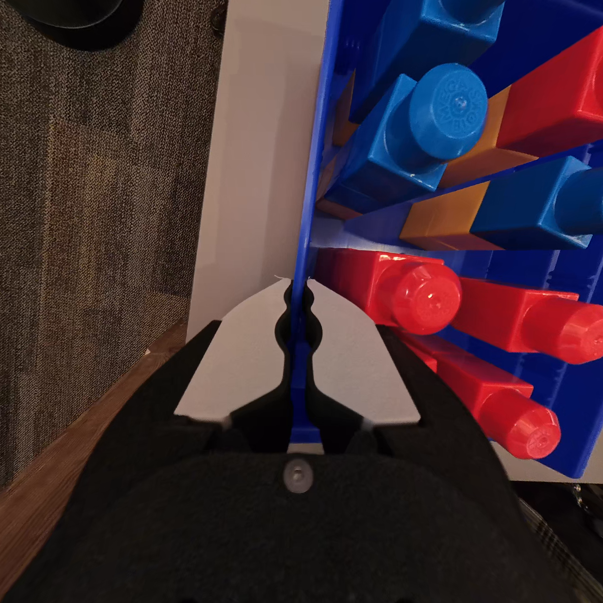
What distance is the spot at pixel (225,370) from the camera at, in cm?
8 centimeters
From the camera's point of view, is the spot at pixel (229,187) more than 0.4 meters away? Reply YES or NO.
NO
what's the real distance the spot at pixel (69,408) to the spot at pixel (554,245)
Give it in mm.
1364 millimeters
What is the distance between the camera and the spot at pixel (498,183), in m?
0.13 meters
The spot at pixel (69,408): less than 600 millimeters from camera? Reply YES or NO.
NO
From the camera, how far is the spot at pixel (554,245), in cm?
12 centimeters
